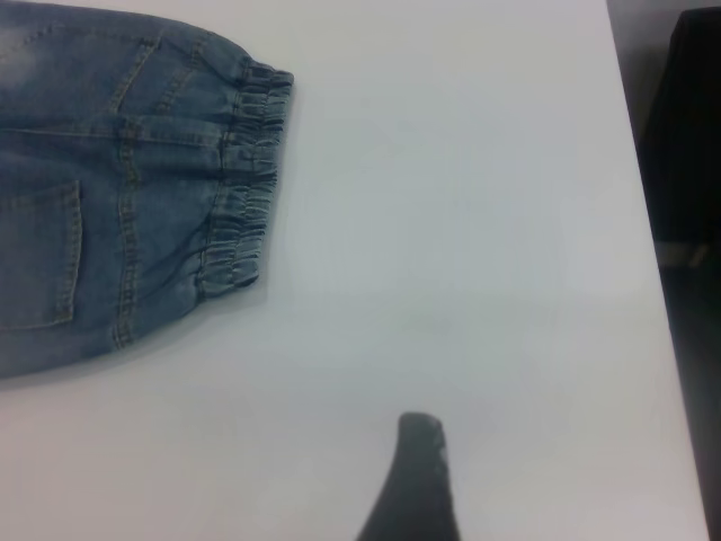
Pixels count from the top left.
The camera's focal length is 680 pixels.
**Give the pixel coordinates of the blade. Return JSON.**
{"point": null}

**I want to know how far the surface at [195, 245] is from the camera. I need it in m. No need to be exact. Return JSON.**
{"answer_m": 0.49}

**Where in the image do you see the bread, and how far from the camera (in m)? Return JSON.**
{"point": null, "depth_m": null}

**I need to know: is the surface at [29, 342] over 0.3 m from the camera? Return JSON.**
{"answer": true}

